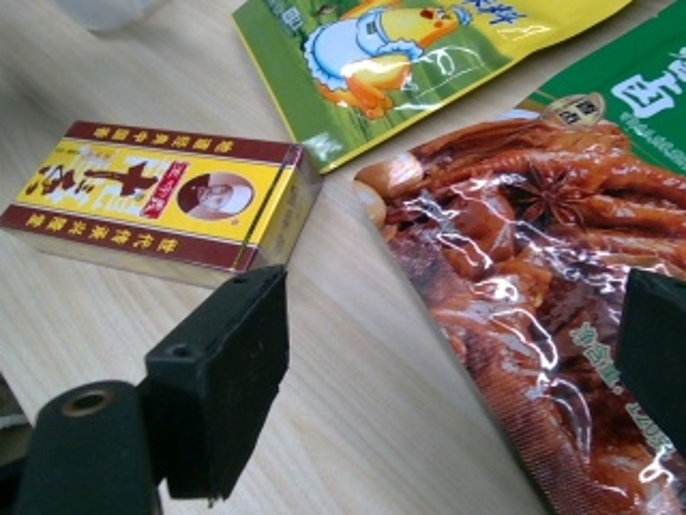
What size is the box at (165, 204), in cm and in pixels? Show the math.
Actual span ≈ 12.3 cm
Opposite edges: (22, 188), (303, 221)
Span in pixels = √((303 - 22)² + (221 - 188)²) = 283 px
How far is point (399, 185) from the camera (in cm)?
18.5
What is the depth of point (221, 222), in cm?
17.0
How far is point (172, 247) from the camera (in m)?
0.168
